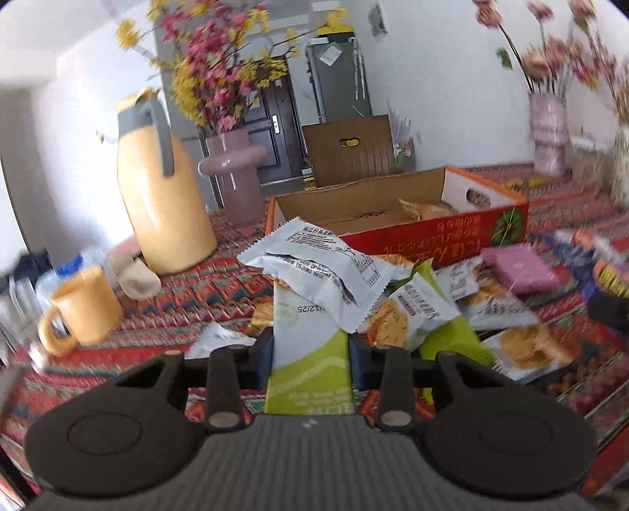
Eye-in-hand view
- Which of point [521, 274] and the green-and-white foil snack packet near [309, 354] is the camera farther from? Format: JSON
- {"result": "point [521, 274]"}
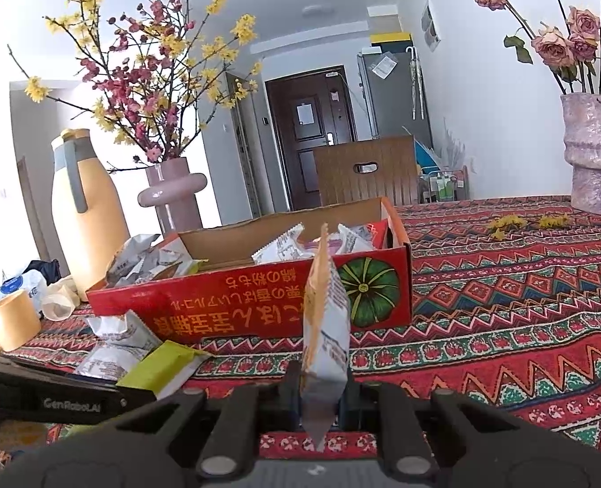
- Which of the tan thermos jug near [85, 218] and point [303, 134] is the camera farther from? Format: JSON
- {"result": "point [303, 134]"}
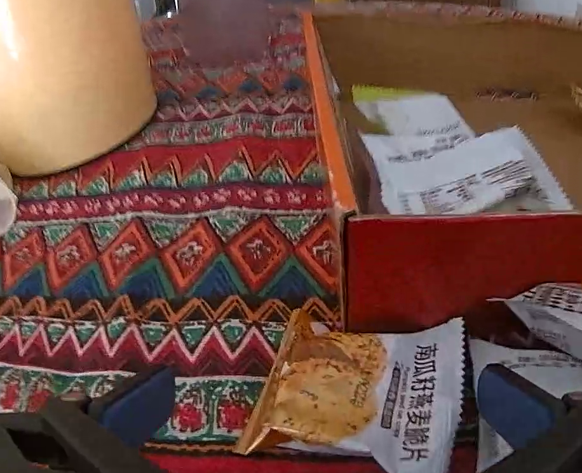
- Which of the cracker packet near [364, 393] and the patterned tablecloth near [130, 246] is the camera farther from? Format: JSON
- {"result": "patterned tablecloth"}
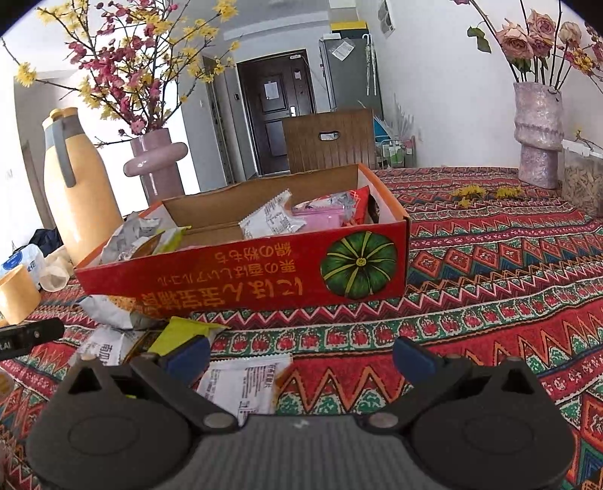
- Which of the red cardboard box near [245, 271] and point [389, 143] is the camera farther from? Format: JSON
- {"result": "point [389, 143]"}
